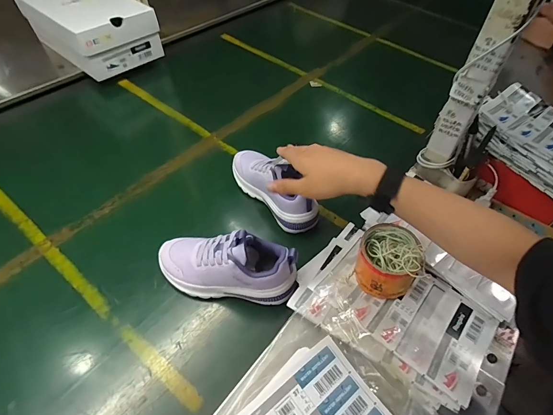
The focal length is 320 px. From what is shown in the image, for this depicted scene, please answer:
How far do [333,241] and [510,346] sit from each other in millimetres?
284

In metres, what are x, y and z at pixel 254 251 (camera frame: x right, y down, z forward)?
(-0.031, 0.066, 0.482)

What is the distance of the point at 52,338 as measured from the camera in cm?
50.5

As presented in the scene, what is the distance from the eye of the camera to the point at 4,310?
47.9 cm

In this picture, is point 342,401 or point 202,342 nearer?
point 342,401

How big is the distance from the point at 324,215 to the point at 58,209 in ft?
2.051

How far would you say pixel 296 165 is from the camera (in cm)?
43.7

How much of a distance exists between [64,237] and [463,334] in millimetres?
630

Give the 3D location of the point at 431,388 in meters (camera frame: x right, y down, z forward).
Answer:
(0.187, 0.219, 0.371)

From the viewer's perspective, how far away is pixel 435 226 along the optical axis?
33.6cm

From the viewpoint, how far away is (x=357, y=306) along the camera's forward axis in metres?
0.436

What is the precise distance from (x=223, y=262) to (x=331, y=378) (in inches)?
7.81

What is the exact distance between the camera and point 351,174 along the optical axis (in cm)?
38.8

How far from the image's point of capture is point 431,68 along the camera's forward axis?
0.901 m

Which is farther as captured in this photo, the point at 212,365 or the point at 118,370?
the point at 118,370

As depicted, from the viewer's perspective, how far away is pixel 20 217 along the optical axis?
58.7 centimetres

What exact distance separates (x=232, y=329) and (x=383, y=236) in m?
0.253

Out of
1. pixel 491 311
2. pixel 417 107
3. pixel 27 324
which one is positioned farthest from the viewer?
pixel 417 107

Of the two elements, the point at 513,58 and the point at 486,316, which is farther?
the point at 513,58

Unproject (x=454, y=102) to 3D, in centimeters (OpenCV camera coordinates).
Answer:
(26.4, -15.5, 45.4)

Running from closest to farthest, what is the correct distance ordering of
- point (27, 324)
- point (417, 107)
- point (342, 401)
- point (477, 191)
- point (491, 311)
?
1. point (342, 401)
2. point (491, 311)
3. point (27, 324)
4. point (477, 191)
5. point (417, 107)

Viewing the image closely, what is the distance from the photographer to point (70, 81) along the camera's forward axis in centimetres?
82.5

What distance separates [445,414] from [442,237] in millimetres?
209
